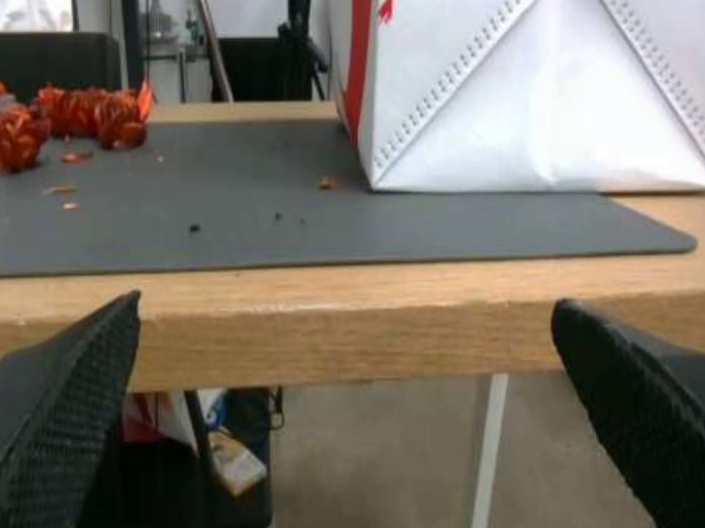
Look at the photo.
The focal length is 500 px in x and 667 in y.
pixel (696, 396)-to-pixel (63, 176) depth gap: 8.6 inches
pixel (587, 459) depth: 56.3 inches
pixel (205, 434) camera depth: 44.5 inches
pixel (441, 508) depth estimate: 49.2 inches
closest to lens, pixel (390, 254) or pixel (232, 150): pixel (390, 254)
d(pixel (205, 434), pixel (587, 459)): 41.3 inches
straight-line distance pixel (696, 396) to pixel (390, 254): 4.5 inches
